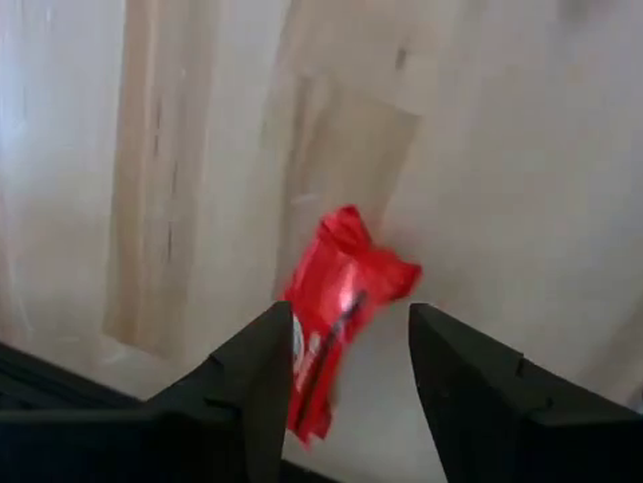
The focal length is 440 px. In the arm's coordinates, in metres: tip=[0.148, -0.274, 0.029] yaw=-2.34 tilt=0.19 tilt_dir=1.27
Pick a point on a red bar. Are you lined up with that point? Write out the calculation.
Red bar: at (336, 315)
Spot straight below the gripper: (358, 286)
Gap right in the picture: about -0.006 m
Gap up in the picture: about -0.010 m
Picture right, in the arm's axes = (cos(yaw), sin(yaw)) = (cos(-2.34), sin(-2.34)) = (-0.696, -0.718)
Picture up, in the arm's axes = (-sin(yaw), cos(yaw)) = (0.718, -0.696)
Move = gap right * picture right + gap up * picture up = -0.006 * (-0.696, -0.718) + (-0.010) * (0.718, -0.696) = (-0.003, 0.011) m
New position = tip + move = (0.148, -0.274) + (-0.003, 0.011) = (0.145, -0.263) m
Distance to move = sqrt((-0.003)^2 + 0.011^2) = 0.011 m
Lined up (within 0.02 m)? 0.011 < 0.02, so yes
